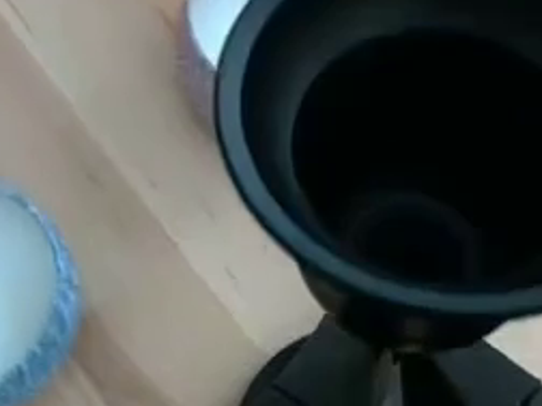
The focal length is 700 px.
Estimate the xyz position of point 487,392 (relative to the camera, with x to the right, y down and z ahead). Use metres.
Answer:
(0.023, 0.020, 0.072)

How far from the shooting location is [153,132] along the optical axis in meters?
0.235

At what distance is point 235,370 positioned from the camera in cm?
21.0

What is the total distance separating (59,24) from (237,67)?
0.193m

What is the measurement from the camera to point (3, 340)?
0.571 ft

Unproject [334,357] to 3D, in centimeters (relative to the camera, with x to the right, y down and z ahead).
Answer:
(0.8, 1.8, 8.2)

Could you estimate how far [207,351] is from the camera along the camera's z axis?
0.692 ft

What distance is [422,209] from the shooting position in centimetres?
10.7

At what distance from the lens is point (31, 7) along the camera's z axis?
24.5 centimetres

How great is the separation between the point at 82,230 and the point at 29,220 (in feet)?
0.114

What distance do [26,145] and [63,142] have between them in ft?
0.035

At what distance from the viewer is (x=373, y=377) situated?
7.9 centimetres

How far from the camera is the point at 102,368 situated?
0.204 metres

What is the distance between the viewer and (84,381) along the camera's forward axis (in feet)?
0.664

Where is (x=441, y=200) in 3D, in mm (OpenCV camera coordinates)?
(26, 0, 106)
